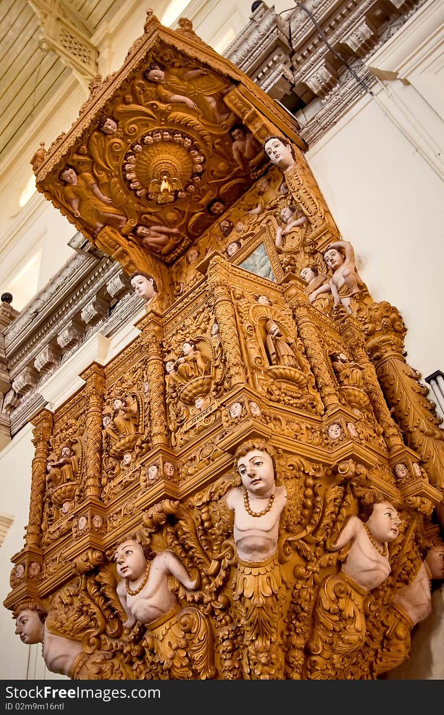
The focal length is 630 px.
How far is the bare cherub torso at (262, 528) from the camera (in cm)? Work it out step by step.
Endpoints: (240, 487), (240, 559)
Physical span ~ 33.9 cm
Apparent span = 559 - 487 = 72 px
Distance = focal length * physical span / apparent span = 630 * 33.9 / 72 = 296.6 cm
